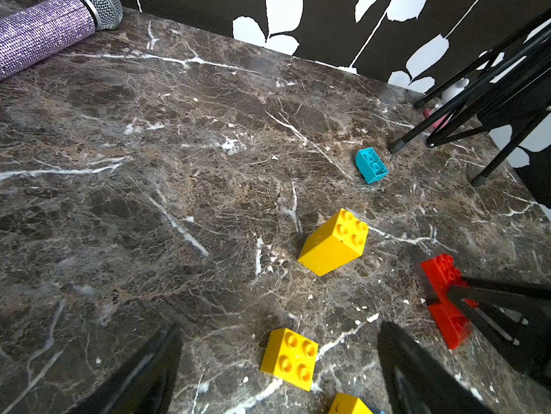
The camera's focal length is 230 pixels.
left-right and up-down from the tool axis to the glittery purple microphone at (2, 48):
left 271 millimetres, then up 111 millimetres
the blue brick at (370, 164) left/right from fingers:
right 149 millimetres
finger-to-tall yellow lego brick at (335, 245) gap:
127 millimetres
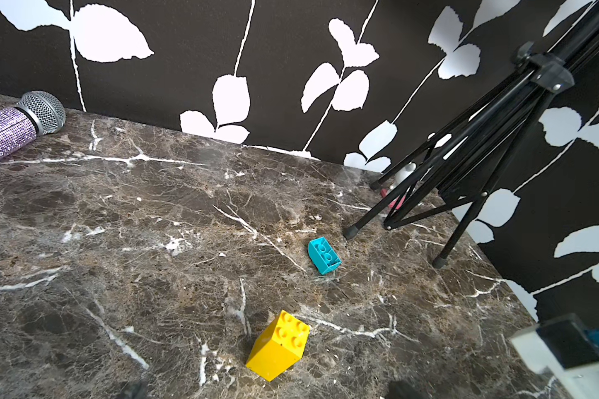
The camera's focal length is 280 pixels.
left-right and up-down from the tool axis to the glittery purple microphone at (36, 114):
left 288 millimetres, then up 57 millimetres
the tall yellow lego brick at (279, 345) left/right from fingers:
right 15 millimetres
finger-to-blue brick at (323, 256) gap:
341 millimetres
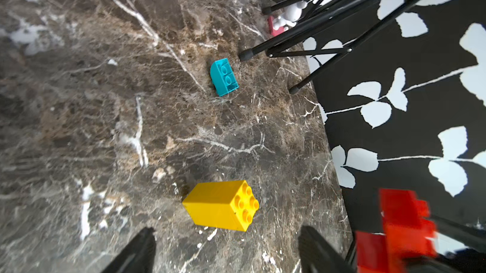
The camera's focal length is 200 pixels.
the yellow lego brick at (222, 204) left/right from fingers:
left 2 millimetres
